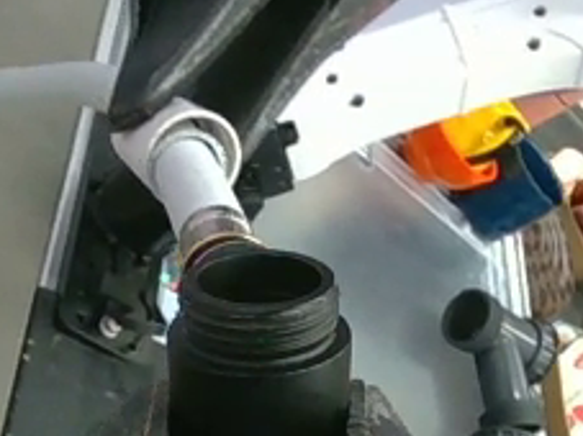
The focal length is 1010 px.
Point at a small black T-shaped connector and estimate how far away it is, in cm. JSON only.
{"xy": [496, 360], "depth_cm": 90.7}
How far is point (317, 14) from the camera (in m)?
0.237
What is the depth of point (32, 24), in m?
0.684
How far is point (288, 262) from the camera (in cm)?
13.3
